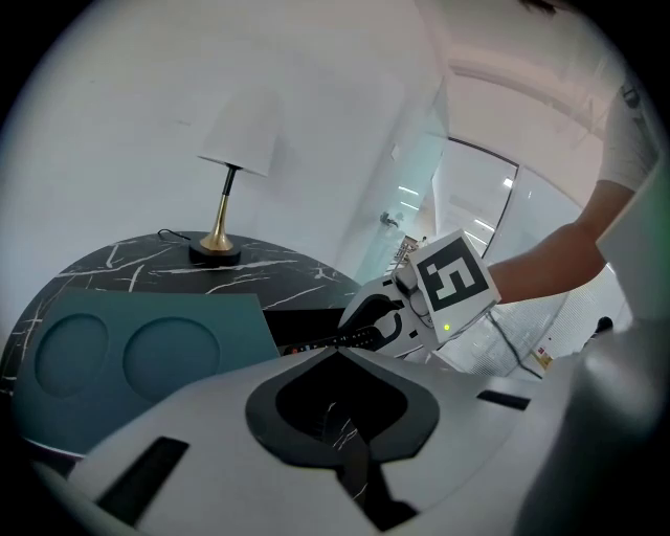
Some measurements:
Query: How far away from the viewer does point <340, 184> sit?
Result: 71.4 centimeters
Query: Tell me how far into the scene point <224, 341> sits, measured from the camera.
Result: 11.4 centimeters
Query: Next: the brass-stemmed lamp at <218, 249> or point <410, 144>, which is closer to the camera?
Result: The brass-stemmed lamp at <218, 249>
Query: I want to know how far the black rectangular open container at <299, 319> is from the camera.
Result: 23.2 centimeters
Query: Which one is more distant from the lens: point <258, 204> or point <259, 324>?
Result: Point <258, 204>
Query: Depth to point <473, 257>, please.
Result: 10.4 centimeters
